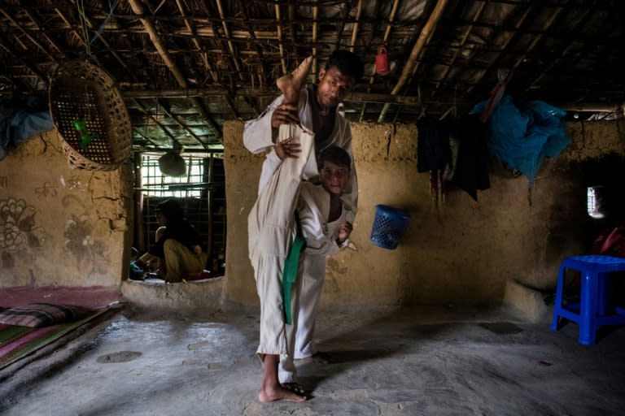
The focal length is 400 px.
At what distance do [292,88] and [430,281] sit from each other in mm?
2675

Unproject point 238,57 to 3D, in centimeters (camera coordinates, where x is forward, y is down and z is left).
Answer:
(345, -131, 65)

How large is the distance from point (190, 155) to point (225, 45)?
19.6 ft

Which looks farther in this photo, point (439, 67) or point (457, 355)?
point (439, 67)

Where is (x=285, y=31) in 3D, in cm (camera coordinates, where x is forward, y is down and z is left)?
(314, -140, 22)

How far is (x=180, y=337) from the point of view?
10.1 feet

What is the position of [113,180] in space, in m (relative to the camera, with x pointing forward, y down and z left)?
(3.92, -0.27, 1.96)

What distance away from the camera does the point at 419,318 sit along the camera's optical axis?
3.57 meters

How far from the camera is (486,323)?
3.40 m

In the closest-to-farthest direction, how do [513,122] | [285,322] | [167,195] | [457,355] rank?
[285,322], [457,355], [513,122], [167,195]

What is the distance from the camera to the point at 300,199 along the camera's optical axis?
2.25 m

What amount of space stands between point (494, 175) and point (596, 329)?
163 centimetres

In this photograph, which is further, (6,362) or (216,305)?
(216,305)

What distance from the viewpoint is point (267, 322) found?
2021 millimetres

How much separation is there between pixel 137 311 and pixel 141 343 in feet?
3.07

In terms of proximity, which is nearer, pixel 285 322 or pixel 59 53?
pixel 285 322

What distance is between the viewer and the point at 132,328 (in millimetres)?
3309

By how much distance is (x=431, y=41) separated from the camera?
10.8 ft

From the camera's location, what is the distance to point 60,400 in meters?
2.02

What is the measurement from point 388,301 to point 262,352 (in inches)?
84.0

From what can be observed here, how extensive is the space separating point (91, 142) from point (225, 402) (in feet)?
6.99

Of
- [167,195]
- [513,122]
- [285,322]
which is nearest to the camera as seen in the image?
[285,322]

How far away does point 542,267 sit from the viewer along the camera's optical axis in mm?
3906
